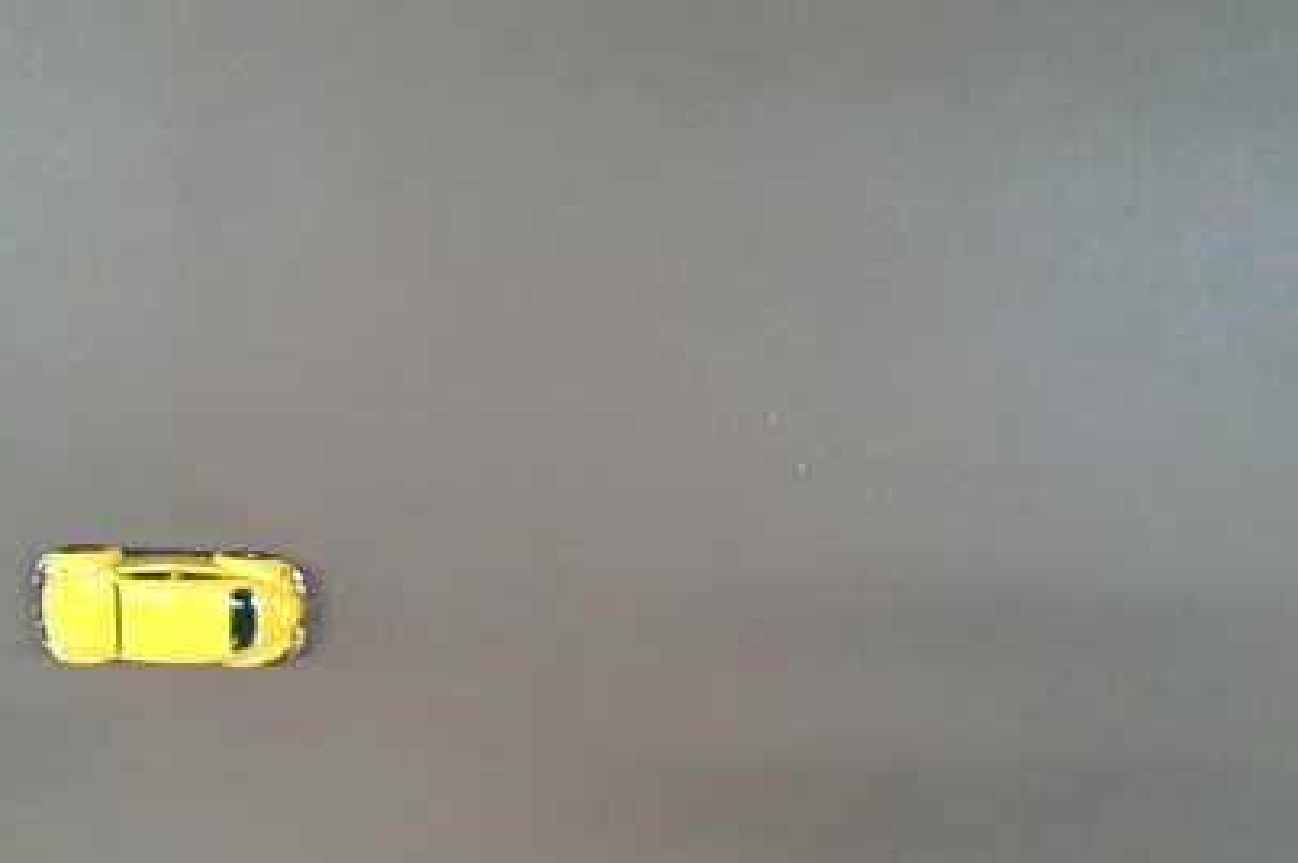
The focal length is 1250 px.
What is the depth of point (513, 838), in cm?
54.4
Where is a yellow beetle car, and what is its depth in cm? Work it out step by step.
Pixel: (111, 600)
Opposite edges: (33, 605), (307, 605)
Size in pixels = 307 - 33 = 274 px
Physical size ≈ 11.0 cm
Distance from the camera = focal length × physical size / size in pixels = 1250 × 11.0 / 274 = 50.2 cm
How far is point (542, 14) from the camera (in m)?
0.48
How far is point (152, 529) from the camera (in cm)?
52.1
